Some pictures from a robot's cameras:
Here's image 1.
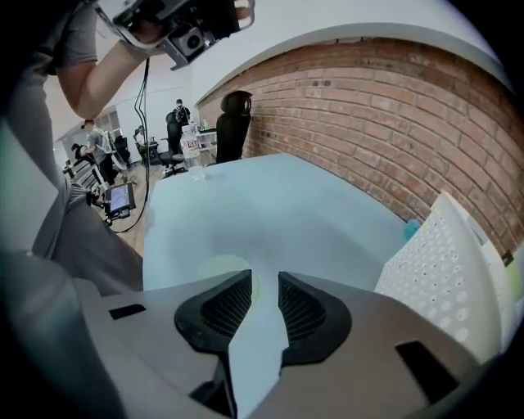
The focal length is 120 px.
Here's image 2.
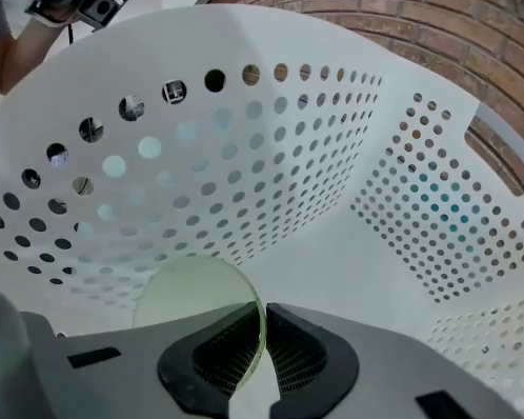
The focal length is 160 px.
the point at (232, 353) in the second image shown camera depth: 68 millimetres
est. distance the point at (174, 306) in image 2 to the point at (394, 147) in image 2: 265 millimetres
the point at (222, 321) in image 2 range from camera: 72 millimetres
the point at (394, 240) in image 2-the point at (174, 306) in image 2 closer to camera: The point at (174, 306) in image 2
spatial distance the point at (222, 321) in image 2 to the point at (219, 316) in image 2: 7 millimetres
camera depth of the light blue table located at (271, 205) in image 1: 373 millimetres
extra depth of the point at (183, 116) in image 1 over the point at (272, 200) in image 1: 1170 millimetres
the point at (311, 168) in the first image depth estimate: 611 millimetres
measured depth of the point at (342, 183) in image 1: 512 millimetres
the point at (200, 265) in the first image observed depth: 221 millimetres
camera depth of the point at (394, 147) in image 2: 136 millimetres
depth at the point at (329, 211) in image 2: 214 millimetres
